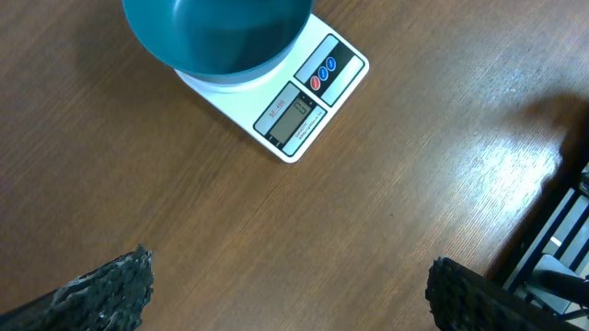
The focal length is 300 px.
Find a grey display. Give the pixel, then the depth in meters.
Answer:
(293, 116), 0.333 meters

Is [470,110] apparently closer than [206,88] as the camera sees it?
No

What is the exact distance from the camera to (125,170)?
13.48 inches

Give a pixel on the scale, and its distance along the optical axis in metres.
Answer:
(235, 104), 0.328 metres

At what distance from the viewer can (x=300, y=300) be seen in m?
0.331

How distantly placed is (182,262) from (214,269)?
3.7 cm

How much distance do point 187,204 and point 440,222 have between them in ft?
0.955

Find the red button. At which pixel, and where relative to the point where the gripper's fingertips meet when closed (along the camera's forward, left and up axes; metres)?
(316,82), offset (0.241, -0.025, 0.128)

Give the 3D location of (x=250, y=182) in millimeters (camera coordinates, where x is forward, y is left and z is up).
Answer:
(343, 51, -19)

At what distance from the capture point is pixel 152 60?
0.356 meters

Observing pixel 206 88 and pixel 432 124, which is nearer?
pixel 206 88

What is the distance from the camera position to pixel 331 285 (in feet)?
1.095

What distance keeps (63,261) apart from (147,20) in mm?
277

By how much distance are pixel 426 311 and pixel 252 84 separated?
319 millimetres

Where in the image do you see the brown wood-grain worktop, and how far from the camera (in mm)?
[396,211], 343 mm

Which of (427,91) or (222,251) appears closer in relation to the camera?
(222,251)

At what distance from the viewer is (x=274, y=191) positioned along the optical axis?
0.343m

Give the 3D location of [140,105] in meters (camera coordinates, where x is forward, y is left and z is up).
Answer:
(0.350, 0.182, 0.072)

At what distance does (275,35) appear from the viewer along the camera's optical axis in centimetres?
31.7

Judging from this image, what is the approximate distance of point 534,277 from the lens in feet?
1.038

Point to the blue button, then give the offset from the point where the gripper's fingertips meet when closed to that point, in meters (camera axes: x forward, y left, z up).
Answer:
(329, 67), offset (0.243, -0.041, 0.145)

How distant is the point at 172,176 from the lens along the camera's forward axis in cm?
34.2
